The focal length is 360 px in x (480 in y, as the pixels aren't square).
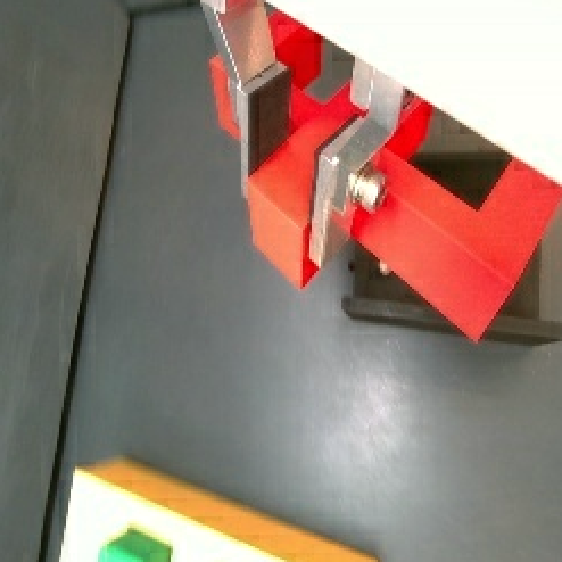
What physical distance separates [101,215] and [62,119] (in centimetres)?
8.0

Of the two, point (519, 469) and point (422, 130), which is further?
point (519, 469)

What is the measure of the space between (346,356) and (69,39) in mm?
369

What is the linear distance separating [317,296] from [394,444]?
0.10 metres

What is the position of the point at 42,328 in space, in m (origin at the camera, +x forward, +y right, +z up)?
(0.340, -0.235, -0.035)

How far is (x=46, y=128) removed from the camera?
34.8cm

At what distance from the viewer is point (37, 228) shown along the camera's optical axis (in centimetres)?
34.1

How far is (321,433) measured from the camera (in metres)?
0.27

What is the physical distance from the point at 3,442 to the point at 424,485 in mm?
365

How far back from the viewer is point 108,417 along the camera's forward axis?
33.8cm

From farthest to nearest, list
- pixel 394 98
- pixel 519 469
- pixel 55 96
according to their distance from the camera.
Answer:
pixel 55 96
pixel 519 469
pixel 394 98

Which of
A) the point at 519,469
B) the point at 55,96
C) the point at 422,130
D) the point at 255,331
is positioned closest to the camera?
the point at 422,130

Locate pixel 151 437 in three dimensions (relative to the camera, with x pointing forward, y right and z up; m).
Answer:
(0.320, -0.118, -0.108)

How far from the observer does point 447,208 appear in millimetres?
144

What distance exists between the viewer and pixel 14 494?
1.062 feet

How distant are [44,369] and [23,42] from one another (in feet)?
0.80

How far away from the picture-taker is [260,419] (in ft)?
0.95

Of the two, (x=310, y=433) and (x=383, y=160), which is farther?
(x=310, y=433)

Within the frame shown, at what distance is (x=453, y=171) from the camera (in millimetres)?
238

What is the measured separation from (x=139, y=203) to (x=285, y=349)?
0.19m

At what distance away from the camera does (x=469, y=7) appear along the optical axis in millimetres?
59

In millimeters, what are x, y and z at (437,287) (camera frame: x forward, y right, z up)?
(147, 64, -2)

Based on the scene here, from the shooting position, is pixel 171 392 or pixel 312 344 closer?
pixel 312 344
